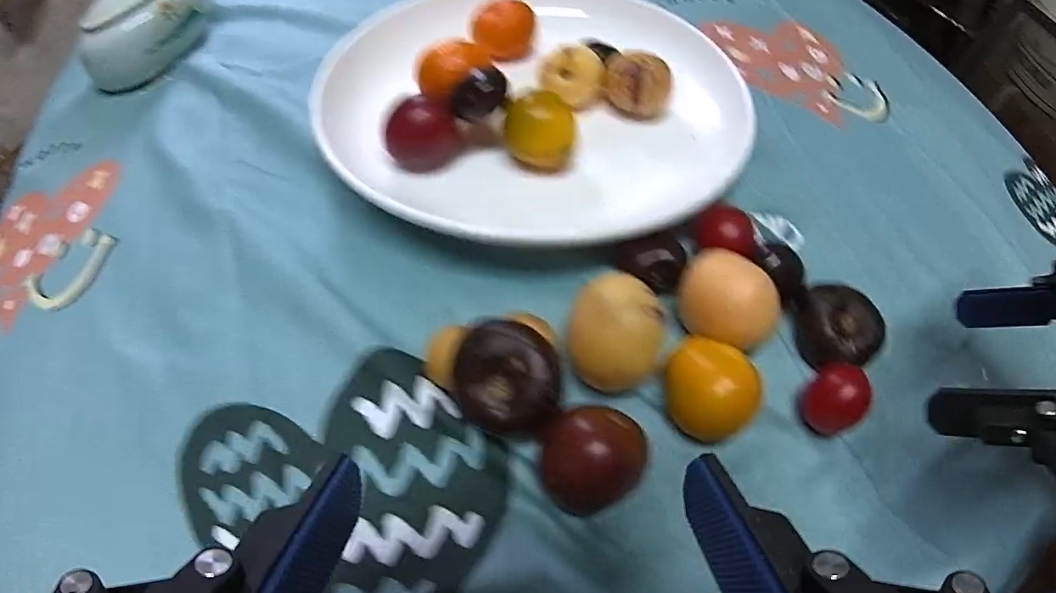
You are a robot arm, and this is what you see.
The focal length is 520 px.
If this photo were mirrored horizontally, would the dark red fruit near (593, 456) appear to the left or right of the pale green lidded jar? Left
Reading across the image the way English is read, which one comes later, the pale green lidded jar or the dark red fruit near (593, 456)? The dark red fruit
In a y-up frame laid over the photo, is the y component of the offset vector from the pale green lidded jar toward the dark red fruit near (593, 456) positive or negative? Negative
If depth keying removed only the more distant of the pale green lidded jar and the small red fruit near (834, 397), would the small red fruit near (834, 397) disappear from the picture? No
If the small red fruit near (834, 397) is the target, which direction of camera turn would worsen the aim, right or left? Left
